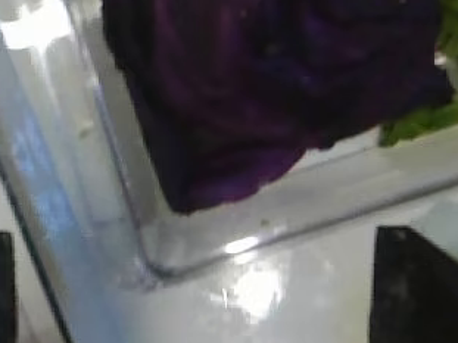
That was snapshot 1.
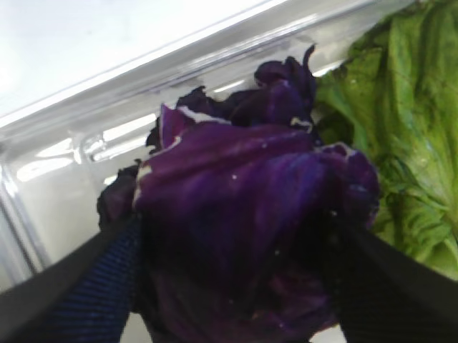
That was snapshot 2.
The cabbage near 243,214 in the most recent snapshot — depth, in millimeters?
Estimated at 104 millimetres.
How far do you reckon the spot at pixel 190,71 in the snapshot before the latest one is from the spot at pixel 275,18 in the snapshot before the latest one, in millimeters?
The distance is about 28 millimetres.
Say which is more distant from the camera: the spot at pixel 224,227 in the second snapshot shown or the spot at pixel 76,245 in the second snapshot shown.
That would be the spot at pixel 76,245 in the second snapshot shown.
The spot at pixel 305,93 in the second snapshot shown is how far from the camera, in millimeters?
Roughly 134 millimetres.
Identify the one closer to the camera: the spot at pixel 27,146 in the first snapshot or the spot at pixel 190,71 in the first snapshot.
It looks like the spot at pixel 190,71 in the first snapshot is nearer.
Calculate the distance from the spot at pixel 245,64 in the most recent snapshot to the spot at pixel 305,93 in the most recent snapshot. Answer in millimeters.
About 30 millimetres apart.
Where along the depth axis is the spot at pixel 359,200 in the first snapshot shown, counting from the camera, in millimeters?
Close to 243 millimetres.
